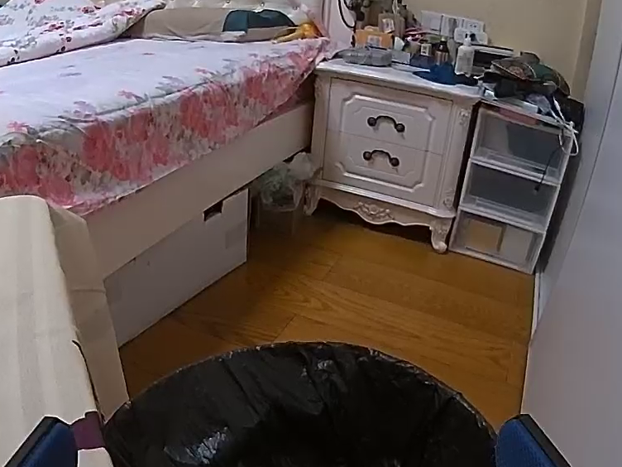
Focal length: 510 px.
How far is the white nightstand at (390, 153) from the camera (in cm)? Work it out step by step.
Actual size ≈ 49.4 cm
Edges: (313, 138), (460, 167)
Size in the image = √((460 - 313)² + (167 - 138)²) = 150 px
Depth = focal length · actual size / size in the image = 510 · 49.4 / 150 = 168.0 cm
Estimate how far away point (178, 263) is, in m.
1.253
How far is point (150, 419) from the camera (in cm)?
33.0
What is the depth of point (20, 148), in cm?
70.1
